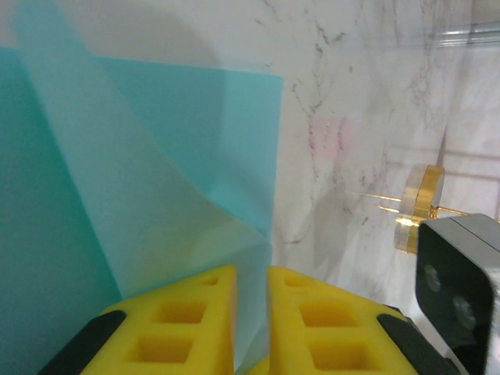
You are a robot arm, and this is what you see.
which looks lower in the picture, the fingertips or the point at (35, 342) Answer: The point at (35, 342) is lower in the picture.
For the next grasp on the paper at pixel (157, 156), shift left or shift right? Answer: Left, that's it.
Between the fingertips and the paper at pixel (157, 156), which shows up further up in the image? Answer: The paper at pixel (157, 156) is further up in the image.
